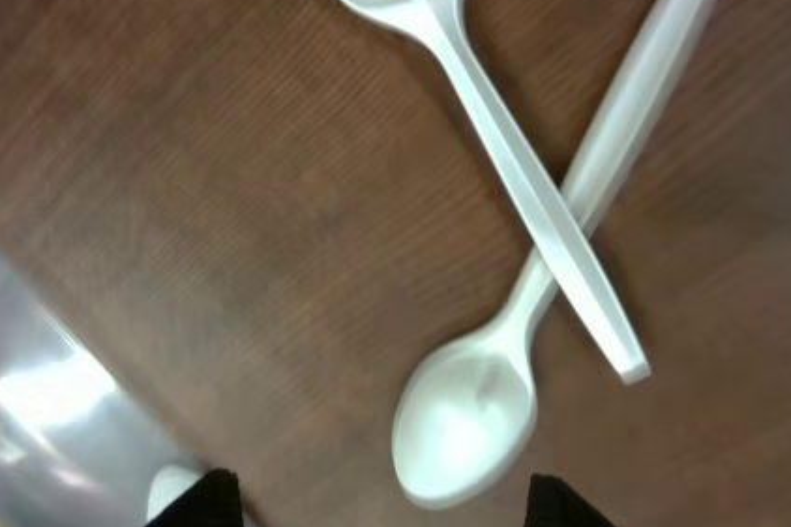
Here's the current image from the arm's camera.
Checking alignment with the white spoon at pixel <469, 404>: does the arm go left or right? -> Right
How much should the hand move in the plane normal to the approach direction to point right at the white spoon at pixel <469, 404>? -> Right by 2.5 cm / down by 3.7 cm
